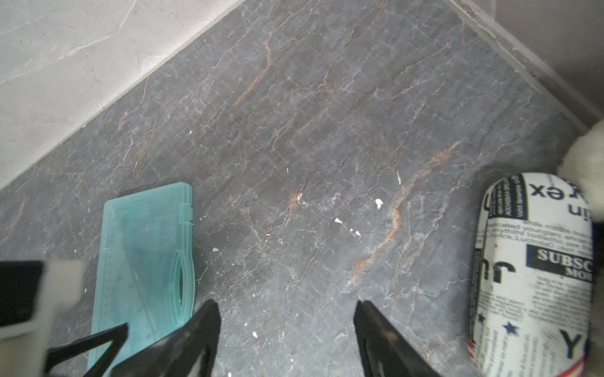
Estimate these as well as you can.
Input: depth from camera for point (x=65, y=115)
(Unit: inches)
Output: 16.6
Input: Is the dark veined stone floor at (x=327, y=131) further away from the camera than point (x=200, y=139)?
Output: No.
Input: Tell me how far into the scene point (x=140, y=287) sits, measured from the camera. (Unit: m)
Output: 0.296
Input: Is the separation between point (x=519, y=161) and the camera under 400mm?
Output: Yes.
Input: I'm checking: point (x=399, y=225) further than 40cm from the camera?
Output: No.
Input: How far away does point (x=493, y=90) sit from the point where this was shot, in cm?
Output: 22.6
